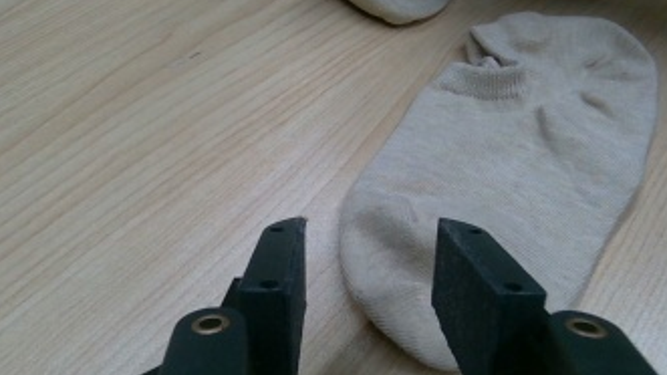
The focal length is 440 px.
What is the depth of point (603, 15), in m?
0.217
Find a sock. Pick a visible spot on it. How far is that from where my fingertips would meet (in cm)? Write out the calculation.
Where the fingertips would meet: pixel (365, 259), depth ≈ 11.4 cm
Sock: pixel (510, 156), depth ≈ 16.7 cm
Forward = object depth - fingertip depth = 16.7 - 11.4 = 5.3 cm
Right of the fingertips ≈ 6.0 cm
Down from the fingertips ≈ -3.6 cm
Distance = √(forward² + right² + down²) = √(5.3² + 6.0² + (-3.6)²) = 8.8 cm
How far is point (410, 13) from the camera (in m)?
0.214
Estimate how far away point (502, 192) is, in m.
0.159
